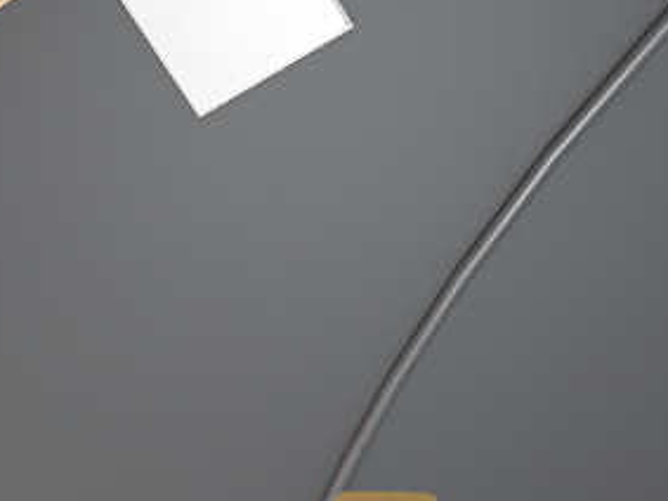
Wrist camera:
(1) If I'm looking through this camera, how far away is the surface at (36,216)? Use a full sentence.
Solution: The surface at (36,216) lies at roughly 0.416 metres from the camera.
(2) I'd like to know the distance between the surface at (36,216) and the surface at (664,121). Use a full sentence.
Solution: In the real scene, the surface at (36,216) and the surface at (664,121) are separated by 0.219 metres, point to point.
(3) Seen from the camera, which is farther off, the surface at (83,298) or the surface at (211,79)? Use a full sentence.
Solution: In terms of distance to the camera, between the surface at (83,298) and the surface at (211,79) the larger belongs to the surface at (83,298).
(4) Length of the straight line joining the surface at (83,298) and the surface at (211,79)? Use a full sentence.
Solution: The straight-line distance between the surface at (83,298) and the surface at (211,79) is 0.123 metres.
